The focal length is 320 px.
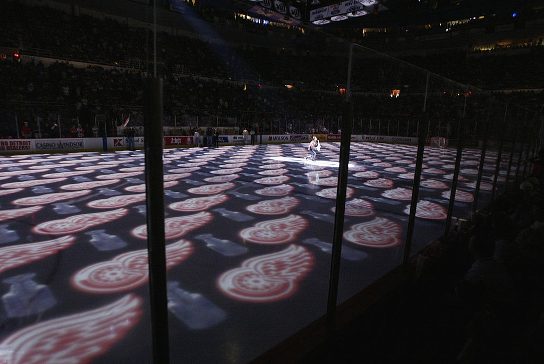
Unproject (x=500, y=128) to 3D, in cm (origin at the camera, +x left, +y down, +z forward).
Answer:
(-432, -101, 595)

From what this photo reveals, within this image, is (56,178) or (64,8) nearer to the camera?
(56,178)

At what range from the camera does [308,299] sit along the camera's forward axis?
2.96 m

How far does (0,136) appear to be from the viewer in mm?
13570

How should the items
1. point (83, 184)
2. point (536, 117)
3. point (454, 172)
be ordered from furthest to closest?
1. point (536, 117)
2. point (83, 184)
3. point (454, 172)

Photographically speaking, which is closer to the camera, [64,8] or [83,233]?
[83,233]

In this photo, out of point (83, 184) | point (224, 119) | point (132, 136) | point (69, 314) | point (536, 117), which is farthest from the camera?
point (224, 119)

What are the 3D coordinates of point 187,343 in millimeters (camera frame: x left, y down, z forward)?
(627, 1192, 2334)

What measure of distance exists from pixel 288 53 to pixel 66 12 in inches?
1140

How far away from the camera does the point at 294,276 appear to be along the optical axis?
3.40m

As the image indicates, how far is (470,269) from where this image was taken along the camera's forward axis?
2.61 meters

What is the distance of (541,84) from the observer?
2803cm

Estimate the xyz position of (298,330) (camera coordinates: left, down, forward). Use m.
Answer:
(-0.21, 1.17, 2.47)

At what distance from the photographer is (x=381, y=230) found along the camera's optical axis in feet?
16.4

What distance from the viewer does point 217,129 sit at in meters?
20.1

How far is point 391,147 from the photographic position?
2028cm

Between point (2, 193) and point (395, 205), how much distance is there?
848cm

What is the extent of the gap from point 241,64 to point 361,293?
6956mm

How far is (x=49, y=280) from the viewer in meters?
3.26

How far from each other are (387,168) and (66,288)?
11399mm

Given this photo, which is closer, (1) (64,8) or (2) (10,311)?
(2) (10,311)

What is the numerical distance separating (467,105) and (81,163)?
12.3 m

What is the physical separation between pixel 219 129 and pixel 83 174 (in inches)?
507
